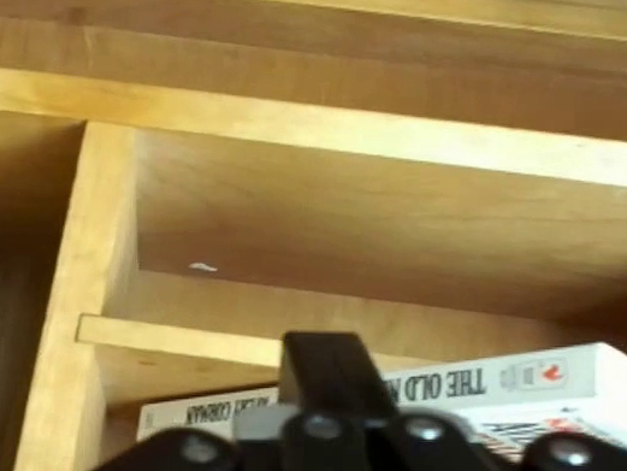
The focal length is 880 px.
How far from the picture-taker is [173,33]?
1.621 ft

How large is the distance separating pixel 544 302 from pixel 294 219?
13.9cm

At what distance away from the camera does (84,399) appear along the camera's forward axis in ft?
0.889

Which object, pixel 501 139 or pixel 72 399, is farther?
pixel 501 139

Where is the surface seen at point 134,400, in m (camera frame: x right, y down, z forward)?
(-0.070, 0.065, 0.340)

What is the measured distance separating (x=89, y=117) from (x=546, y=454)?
0.229m

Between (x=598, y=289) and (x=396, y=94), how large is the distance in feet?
0.516

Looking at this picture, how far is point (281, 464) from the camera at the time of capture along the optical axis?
4.82 inches

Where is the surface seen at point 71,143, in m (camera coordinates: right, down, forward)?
(-0.091, -0.035, 0.325)

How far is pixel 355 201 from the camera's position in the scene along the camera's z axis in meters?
0.359

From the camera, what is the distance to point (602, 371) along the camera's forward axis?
0.240 meters

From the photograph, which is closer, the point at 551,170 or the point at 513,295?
the point at 551,170

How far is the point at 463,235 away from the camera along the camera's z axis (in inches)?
15.01

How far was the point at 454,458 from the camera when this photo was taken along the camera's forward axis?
124 millimetres

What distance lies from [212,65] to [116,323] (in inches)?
9.71

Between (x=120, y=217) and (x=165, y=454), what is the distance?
0.644 feet

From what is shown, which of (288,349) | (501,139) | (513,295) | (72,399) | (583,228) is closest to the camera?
(288,349)

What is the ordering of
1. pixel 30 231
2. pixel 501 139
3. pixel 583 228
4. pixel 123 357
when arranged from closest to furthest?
1. pixel 123 357
2. pixel 501 139
3. pixel 583 228
4. pixel 30 231

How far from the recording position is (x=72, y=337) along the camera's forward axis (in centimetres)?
27.8

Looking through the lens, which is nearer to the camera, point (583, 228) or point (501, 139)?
point (501, 139)

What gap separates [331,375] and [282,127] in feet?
0.610

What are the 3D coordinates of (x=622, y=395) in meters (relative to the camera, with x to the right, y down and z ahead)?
(0.079, 0.042, 0.246)

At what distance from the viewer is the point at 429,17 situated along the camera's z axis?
48.2cm
